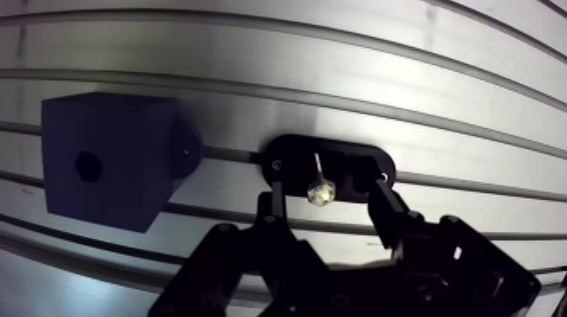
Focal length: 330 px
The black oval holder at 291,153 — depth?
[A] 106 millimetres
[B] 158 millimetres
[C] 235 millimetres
C
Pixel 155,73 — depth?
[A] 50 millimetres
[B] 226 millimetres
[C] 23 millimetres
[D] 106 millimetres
B
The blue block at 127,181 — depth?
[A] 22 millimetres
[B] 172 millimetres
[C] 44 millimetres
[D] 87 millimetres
B
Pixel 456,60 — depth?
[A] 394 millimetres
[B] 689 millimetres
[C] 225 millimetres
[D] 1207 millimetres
C
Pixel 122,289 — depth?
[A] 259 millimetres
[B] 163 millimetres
A
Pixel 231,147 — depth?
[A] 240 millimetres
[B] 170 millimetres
A
